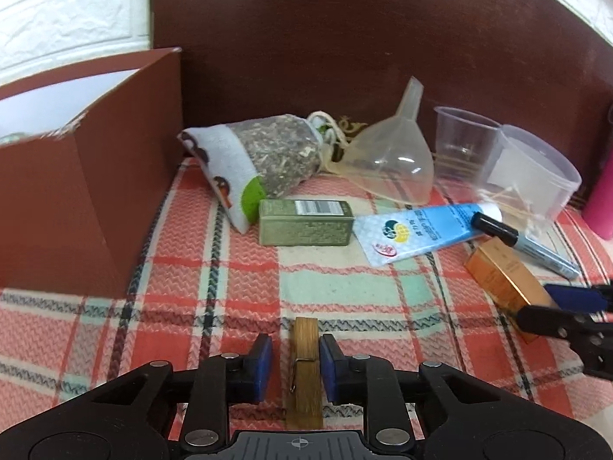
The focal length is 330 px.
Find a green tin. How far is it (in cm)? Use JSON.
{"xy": [305, 222], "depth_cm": 20.7}
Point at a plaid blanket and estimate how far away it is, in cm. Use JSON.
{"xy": [328, 283], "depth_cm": 20.0}
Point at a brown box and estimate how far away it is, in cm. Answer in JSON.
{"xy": [45, 187], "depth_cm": 11.1}
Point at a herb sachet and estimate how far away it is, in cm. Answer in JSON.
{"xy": [258, 161], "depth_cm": 22.0}
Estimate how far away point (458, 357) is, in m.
0.171
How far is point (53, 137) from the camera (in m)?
0.095
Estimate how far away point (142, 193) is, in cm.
19.0
